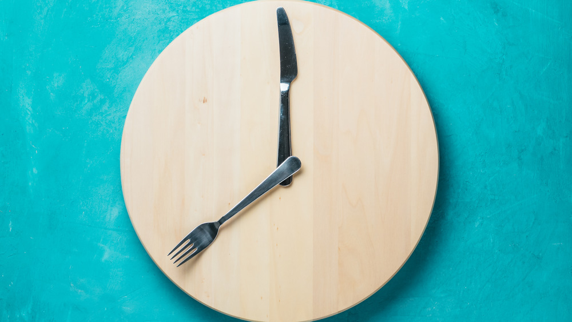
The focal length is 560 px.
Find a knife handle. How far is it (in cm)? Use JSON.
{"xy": [284, 130], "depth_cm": 69.5}
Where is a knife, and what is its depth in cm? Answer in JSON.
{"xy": [285, 86], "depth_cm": 69.6}
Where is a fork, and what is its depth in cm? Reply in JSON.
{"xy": [213, 227], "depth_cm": 69.8}
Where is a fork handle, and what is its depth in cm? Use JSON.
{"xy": [266, 185], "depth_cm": 68.7}
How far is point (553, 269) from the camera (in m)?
0.77
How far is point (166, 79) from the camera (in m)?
0.71
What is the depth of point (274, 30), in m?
0.70
